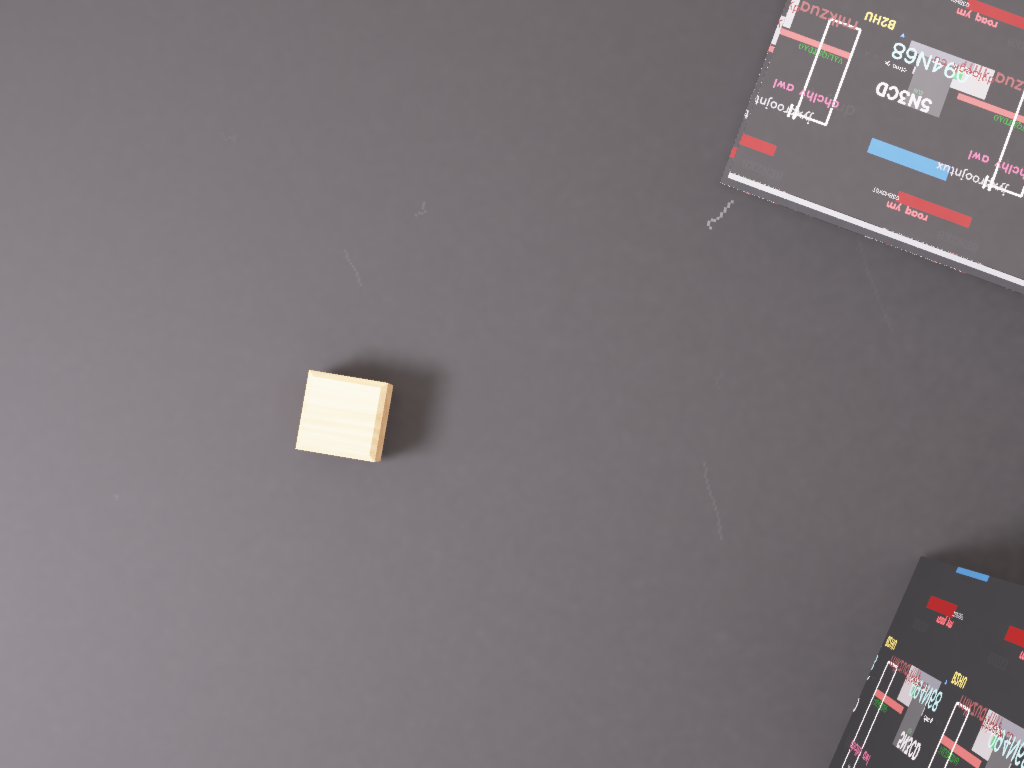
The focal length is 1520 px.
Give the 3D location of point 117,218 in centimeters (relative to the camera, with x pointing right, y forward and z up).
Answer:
(-10.5, 40.5, 4.4)

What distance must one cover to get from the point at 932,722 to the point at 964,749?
0.025 metres

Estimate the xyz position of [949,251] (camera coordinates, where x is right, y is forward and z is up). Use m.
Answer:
(0.111, 0.386, 0.034)

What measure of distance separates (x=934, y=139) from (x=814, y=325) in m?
0.056

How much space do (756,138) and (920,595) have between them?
0.404 ft

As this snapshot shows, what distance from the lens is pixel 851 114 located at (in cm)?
38.8

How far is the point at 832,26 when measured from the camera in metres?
0.388

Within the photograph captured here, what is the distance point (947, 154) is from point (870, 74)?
0.028 m

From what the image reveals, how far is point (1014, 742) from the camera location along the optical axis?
0.290 meters

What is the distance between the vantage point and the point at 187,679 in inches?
15.78

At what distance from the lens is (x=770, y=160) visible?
38.7 cm

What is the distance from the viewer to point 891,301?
0.404 meters

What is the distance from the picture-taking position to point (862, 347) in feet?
1.325

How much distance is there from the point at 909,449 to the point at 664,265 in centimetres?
8.1

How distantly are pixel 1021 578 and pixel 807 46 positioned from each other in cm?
15.0

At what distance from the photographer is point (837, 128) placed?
1.271 ft

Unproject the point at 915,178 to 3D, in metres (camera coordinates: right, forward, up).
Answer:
(0.102, 0.387, 0.052)

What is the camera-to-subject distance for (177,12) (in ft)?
1.335
